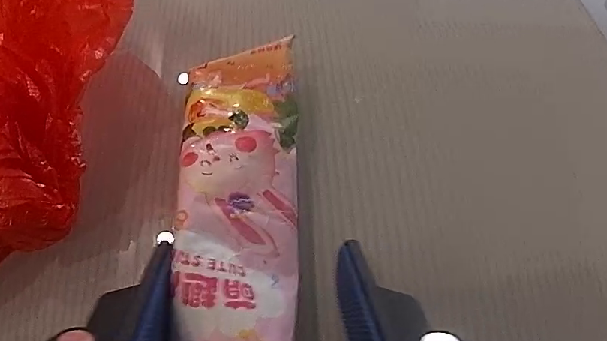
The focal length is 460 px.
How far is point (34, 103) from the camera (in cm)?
11.8
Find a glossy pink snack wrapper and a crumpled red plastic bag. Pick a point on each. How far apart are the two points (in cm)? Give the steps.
Glossy pink snack wrapper: pixel (238, 238), depth ≈ 11.3 cm
Crumpled red plastic bag: pixel (22, 81), depth ≈ 11.5 cm
Gap across the image ≈ 7.3 cm
Depth gap = 11.5 − 11.3 = 0.2 cm
Straight-line distance = √(gap across the image² + depth gap²) = √(7.3² + 0.2²) = 7.3 cm
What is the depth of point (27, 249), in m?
0.129
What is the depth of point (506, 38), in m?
0.175
